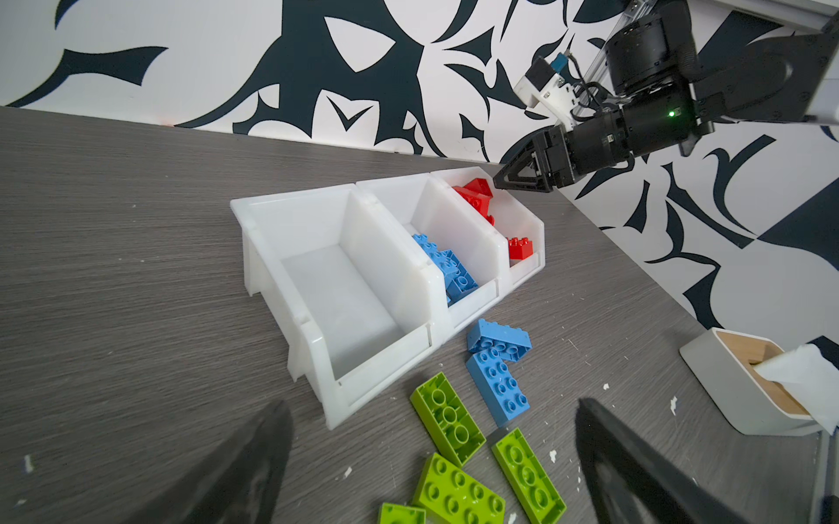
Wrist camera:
Q1. So in this frame, is the gripper off to the left or the right of the lime green lego at (459,439)?
A1. Left

Q2. Does the green brick at (543,505) fall outside a 20 in radius around the gripper's fingertips? True or false?
A2. False

Q3. Which way in the frame, right or left, does the blue brick at (505,399) need to be nudged to align with the gripper?
A3. Left

Q4. Which direction in the image, down or up, should the blue brick at (505,399) be moved toward the green brick at (543,505)?
A4. Down

